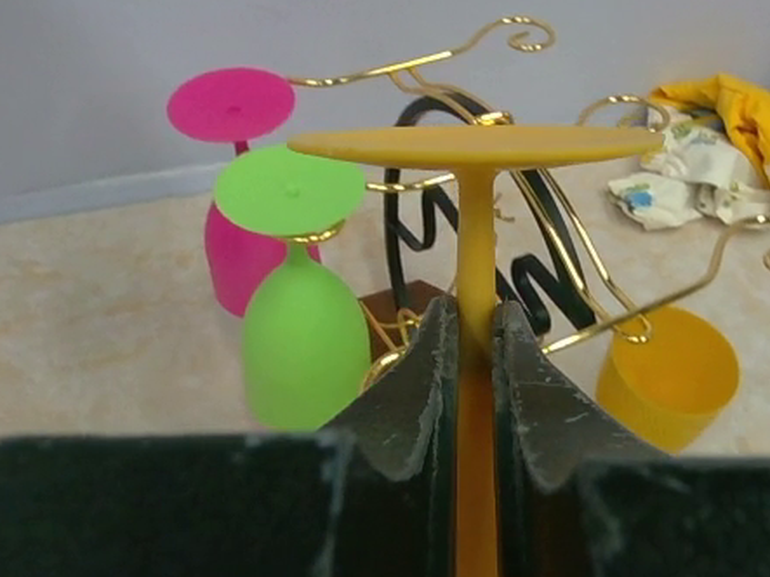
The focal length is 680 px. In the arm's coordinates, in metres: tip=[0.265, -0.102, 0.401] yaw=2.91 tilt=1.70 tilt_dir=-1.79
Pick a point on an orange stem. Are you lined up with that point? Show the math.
Orange stem: at (475, 249)
Spot straight below the gripper: (480, 319)
Error right in the picture ≈ -0.003 m
Error up in the picture ≈ 0.000 m
Picture right, in the arm's axes = (cos(yaw), sin(yaw)) = (cos(2.91), sin(2.91)) = (-0.973, 0.230)
Picture up, in the arm's axes = (-sin(yaw), cos(yaw)) = (-0.230, -0.973)
Move = error right · picture right + error up · picture up = -0.003 · (-0.973, 0.230) + 0.000 · (-0.230, -0.973) = (0.003, -0.001) m
New position = tip + move = (0.265, -0.102) + (0.003, -0.001) = (0.268, -0.103) m
Length of the move = √(0.003² + (-0.001)²) = 0.003 m
Lined up (within 0.02 m)? 0.003 < 0.02, so yes
